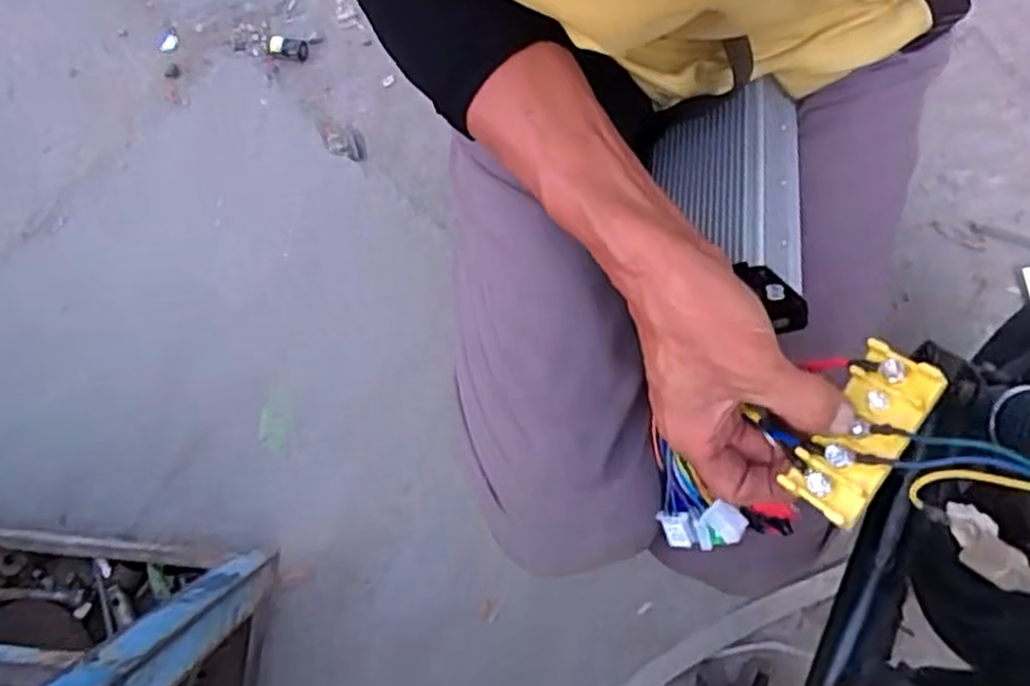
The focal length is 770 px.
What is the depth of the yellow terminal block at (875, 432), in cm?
36.2
